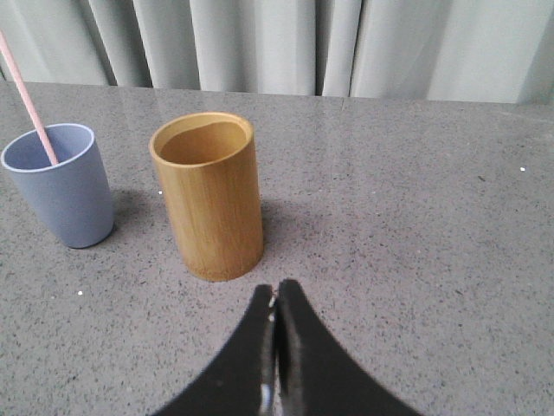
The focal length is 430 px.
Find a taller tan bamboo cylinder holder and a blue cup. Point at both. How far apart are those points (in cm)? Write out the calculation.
Taller tan bamboo cylinder holder: at (209, 195), depth ~ 31.6 cm
Blue cup: at (61, 184), depth ~ 35.9 cm
Difference across the image ~ 13.0 cm
Depth difference = 35.9 - 31.6 = 4.3 cm
Distance = sqrt(difference across the image**2 + depth difference**2) = sqrt(13.0**2 + 4.3**2) = 13.7 cm
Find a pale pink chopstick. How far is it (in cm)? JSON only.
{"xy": [28, 103], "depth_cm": 38.6}
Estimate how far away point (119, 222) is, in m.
0.451
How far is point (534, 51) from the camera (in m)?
0.562
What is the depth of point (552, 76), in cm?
60.0
